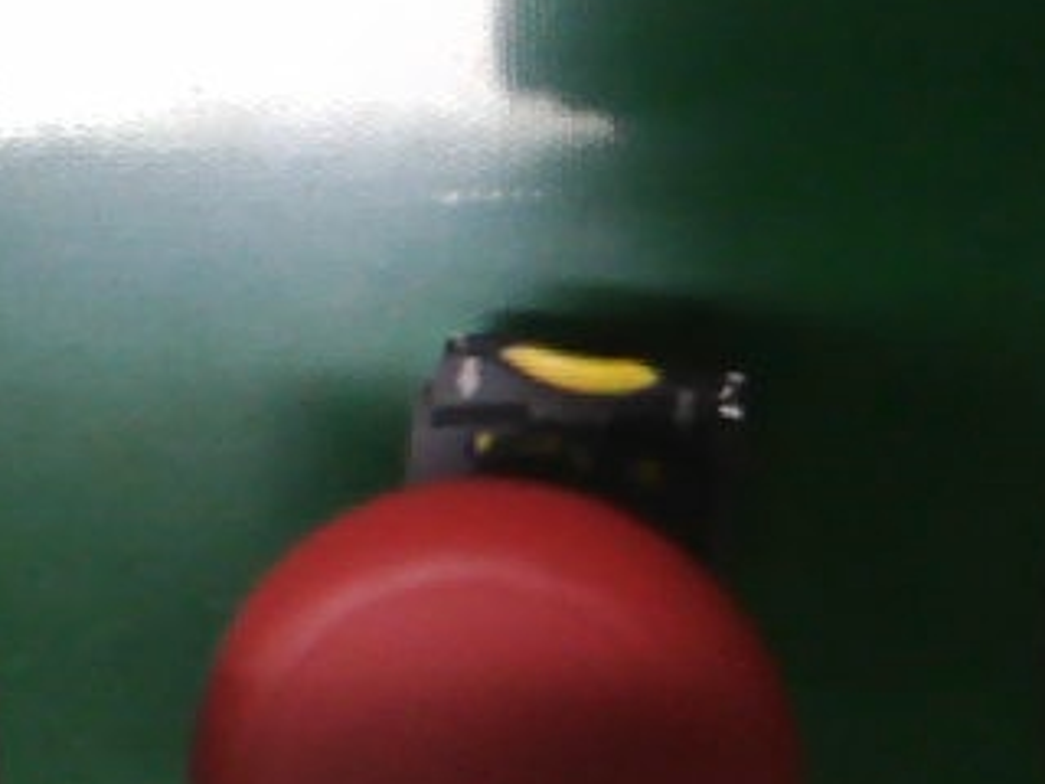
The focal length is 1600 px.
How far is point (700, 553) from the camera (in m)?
0.149
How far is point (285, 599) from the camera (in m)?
0.121
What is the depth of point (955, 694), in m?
0.171
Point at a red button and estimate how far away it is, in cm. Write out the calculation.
Position in the image: (498, 739)
Edge pixels: (197, 756), (798, 756)
Size in the image = 798 - 197 = 601 px
Physical size ~ 4.5 cm
Depth = focal length * physical size / size in the image = 1600 * 4.5 / 601 = 12.0 cm
